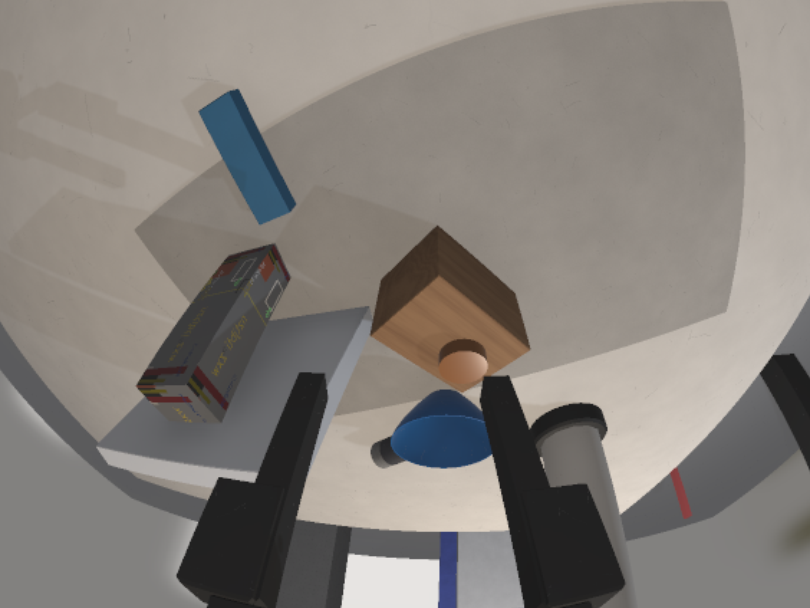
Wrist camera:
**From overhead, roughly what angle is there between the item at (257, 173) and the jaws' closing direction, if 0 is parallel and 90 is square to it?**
70 deg

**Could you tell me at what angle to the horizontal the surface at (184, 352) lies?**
90 deg

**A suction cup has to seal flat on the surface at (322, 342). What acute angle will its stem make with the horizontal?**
16 deg

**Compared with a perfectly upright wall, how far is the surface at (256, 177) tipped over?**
90 deg

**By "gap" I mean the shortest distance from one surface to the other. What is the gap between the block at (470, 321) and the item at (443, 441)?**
4 cm

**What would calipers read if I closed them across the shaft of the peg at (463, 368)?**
3 cm

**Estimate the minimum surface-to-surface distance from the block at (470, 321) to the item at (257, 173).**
8 cm

